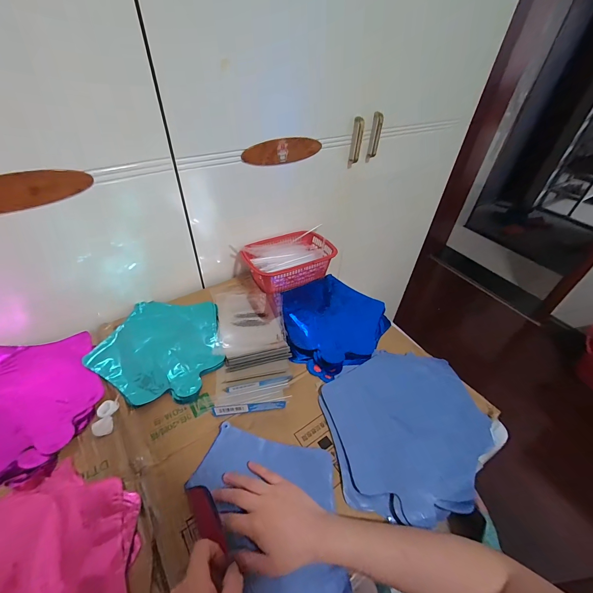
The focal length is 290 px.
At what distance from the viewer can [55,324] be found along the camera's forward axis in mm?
557

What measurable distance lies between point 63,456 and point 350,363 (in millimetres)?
460

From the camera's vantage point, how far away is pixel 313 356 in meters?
0.544

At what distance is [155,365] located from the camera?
517 millimetres

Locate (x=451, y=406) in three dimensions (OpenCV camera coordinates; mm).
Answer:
(277, 197, 513)

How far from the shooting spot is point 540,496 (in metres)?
1.480

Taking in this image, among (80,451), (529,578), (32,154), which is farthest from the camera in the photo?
(32,154)

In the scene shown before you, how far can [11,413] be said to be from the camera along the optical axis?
0.443 m

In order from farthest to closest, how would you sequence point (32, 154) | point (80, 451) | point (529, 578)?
1. point (32, 154)
2. point (80, 451)
3. point (529, 578)

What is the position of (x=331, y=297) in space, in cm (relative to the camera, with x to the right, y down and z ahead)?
(8.1, 0.3, 66.5)

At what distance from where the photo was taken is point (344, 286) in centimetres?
70.4

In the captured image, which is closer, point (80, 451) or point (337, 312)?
point (80, 451)

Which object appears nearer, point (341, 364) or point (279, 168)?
point (341, 364)

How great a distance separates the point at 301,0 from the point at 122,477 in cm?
83.1

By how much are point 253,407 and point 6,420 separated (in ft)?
1.219

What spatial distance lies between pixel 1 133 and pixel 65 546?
2.047 feet

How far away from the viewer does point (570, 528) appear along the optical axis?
1401mm

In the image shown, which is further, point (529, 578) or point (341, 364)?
point (341, 364)

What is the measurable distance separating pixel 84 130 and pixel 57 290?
32.0cm

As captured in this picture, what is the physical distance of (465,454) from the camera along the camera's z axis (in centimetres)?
48.2

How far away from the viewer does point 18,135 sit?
0.499 meters

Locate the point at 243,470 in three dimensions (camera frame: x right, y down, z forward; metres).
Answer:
(-0.074, 0.244, 0.403)

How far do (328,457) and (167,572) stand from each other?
0.230 metres
